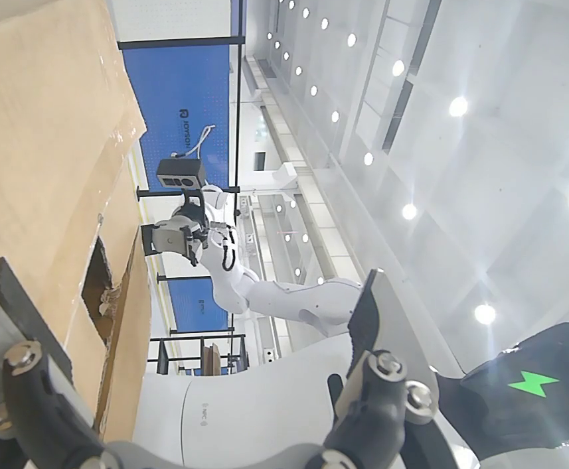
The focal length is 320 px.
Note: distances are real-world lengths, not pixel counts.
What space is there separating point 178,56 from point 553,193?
158.97 inches

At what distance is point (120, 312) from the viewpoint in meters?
0.271

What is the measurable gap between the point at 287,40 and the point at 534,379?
8323 mm

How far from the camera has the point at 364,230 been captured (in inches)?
246.36

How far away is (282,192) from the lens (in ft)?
22.405

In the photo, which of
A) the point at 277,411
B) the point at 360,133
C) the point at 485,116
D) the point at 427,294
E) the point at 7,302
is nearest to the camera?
the point at 7,302

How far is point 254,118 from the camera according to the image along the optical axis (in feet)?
21.524

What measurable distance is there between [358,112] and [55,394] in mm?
6686

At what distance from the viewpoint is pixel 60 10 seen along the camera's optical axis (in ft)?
0.526

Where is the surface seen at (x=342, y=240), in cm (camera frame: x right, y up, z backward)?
(110.2, -12.7, -657.8)

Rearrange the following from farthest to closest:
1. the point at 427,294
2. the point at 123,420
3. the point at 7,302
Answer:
the point at 427,294
the point at 123,420
the point at 7,302

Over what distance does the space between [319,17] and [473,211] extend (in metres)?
4.845

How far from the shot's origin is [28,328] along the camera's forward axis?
0.230 ft

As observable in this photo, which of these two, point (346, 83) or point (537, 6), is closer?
point (537, 6)

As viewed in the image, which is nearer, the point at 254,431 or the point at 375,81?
the point at 254,431

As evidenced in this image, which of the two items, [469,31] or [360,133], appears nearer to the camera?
[469,31]

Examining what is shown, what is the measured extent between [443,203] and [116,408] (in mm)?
5401

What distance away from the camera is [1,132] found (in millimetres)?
101

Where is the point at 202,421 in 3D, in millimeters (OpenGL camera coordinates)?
(-130, -310, -486)

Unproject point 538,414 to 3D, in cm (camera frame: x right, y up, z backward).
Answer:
(38.0, -26.8, -50.6)

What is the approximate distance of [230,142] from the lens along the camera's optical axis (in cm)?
311.5

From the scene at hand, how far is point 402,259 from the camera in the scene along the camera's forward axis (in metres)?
5.696

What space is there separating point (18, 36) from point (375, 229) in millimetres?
6166
